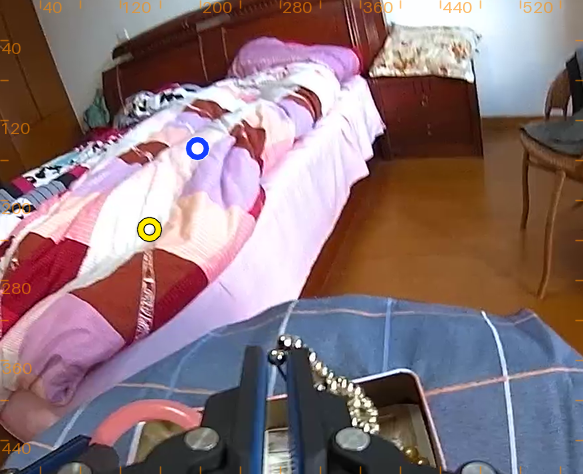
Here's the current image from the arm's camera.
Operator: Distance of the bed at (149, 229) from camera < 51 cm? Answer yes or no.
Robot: no
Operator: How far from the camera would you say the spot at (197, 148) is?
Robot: 96.1 cm
